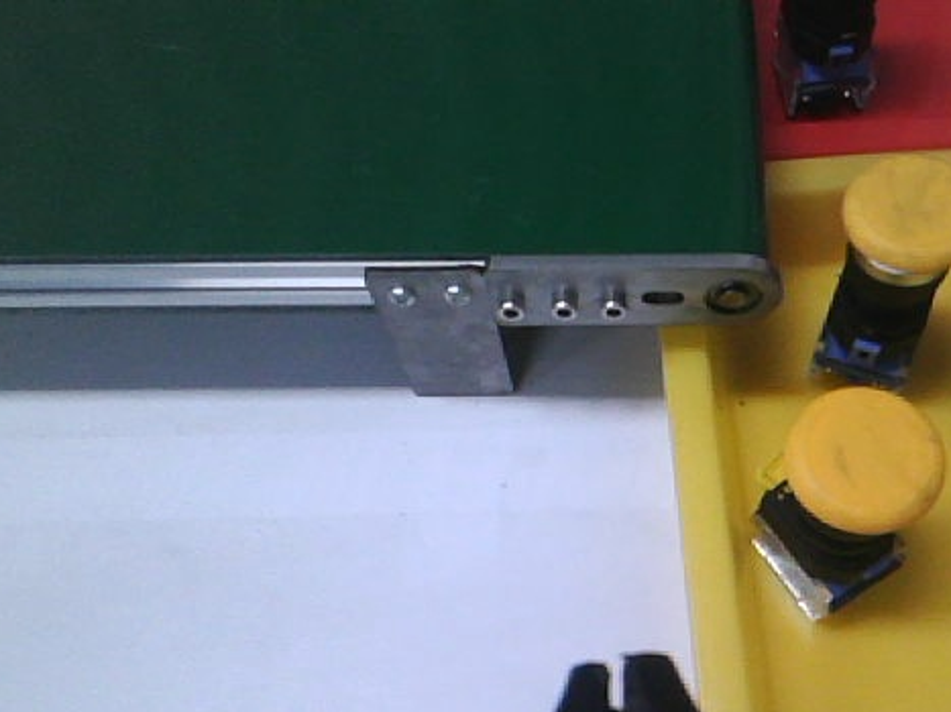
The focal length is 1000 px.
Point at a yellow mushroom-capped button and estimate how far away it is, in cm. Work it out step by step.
Location: (866, 456)
Opposite edges: (793, 425), (935, 496)
Size in the image = √((935 − 793)² + (496 − 425)²) = 159 px
Physical size ≈ 3.7 cm
Distance = focal length × physical size / size in the image = 1000 × 3.7 / 159 = 23.3 cm
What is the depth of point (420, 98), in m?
0.297
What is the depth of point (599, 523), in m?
0.315
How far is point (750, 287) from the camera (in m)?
0.276
